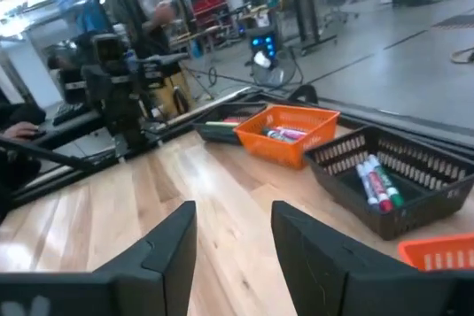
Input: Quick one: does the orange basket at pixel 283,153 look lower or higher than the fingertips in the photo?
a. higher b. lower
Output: a
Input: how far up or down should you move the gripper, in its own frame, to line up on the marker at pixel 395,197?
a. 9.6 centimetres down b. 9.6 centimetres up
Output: a
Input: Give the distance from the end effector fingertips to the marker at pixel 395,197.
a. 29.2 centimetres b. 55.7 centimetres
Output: a
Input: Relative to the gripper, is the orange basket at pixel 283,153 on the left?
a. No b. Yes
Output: a
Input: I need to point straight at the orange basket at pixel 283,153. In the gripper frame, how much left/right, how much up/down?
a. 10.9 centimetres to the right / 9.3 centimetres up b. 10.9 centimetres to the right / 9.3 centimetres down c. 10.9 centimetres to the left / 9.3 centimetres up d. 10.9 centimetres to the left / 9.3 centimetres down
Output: b
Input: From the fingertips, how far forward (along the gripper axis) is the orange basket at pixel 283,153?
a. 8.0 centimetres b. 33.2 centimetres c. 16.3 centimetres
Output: b
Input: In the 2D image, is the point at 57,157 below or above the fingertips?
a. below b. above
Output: b
